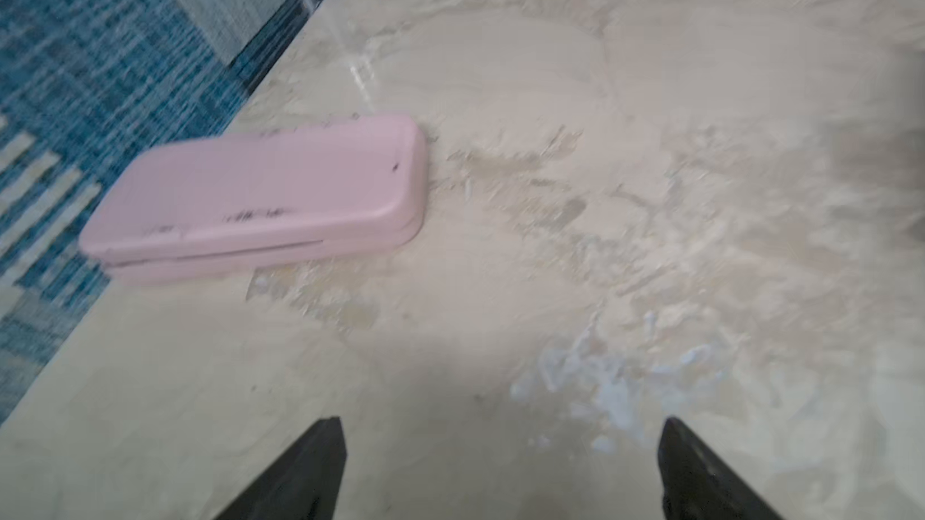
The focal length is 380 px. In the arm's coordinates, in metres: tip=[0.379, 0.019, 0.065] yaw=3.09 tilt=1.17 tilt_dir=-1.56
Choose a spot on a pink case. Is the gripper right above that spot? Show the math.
Pink case: pixel (259, 198)
Spot straight below the gripper: (510, 472)
Offset right in the picture: about -0.109 m
Offset up in the picture: about 0.099 m
Picture right, in the arm's axes = (cos(yaw), sin(yaw)) = (cos(3.09), sin(3.09)) = (-0.999, 0.052)
Picture up, in the arm's axes = (-sin(yaw), cos(yaw)) = (-0.052, -0.999)
Move = offset right * picture right + offset up * picture up = -0.109 * (-0.999, 0.052) + 0.099 * (-0.052, -0.999) = (0.104, -0.105) m
Goal = tip + move = (0.379, 0.019) + (0.104, -0.105) = (0.483, -0.086) m
Distance to move = sqrt(0.104^2 + (-0.105)^2) = 0.148 m
Lined up (within 0.02 m)? 0.148 >= 0.02, so no
